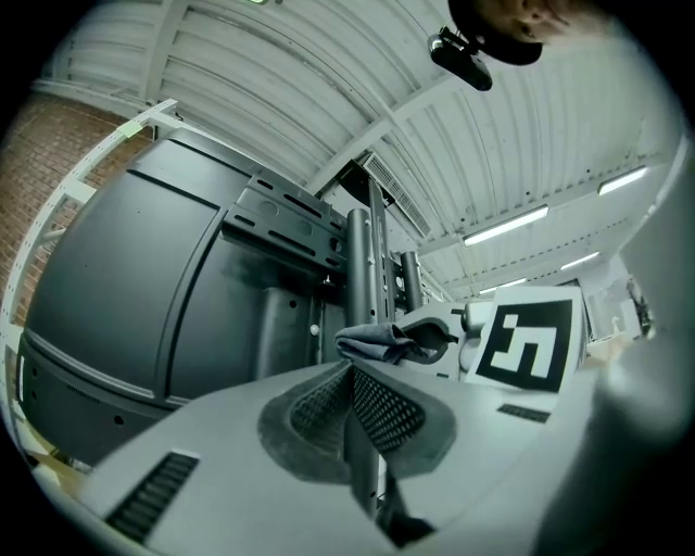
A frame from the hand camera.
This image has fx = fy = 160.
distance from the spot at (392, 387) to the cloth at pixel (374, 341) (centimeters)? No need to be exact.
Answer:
About 8 centimeters.
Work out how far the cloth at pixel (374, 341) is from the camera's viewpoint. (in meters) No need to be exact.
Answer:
It's 0.16 meters away.
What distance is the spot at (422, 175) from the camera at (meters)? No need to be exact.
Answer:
About 1.47 meters.
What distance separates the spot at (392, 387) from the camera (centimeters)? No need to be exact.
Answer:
Its depth is about 7 centimeters.
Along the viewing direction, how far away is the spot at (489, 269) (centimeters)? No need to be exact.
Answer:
It's 298 centimeters away.
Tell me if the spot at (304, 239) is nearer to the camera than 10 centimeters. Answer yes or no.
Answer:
no
